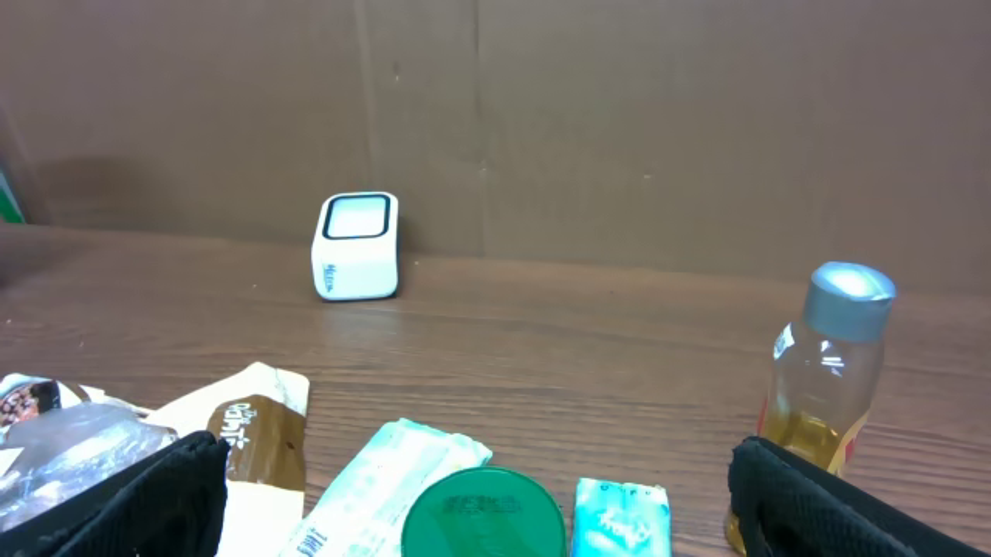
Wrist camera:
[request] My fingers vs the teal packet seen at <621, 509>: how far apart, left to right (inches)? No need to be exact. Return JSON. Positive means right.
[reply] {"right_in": 3}
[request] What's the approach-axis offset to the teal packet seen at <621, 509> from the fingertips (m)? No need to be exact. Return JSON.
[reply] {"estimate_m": 0.12}
